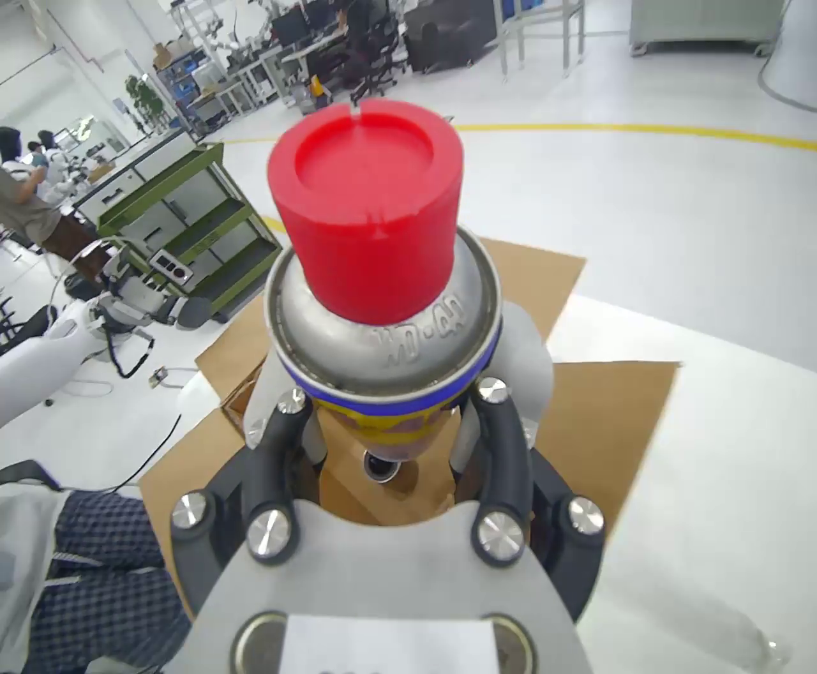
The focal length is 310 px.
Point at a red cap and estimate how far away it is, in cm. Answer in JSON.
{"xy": [367, 188], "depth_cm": 5.2}
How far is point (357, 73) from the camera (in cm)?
372.8
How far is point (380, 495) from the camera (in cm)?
40.8
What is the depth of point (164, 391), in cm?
169.6
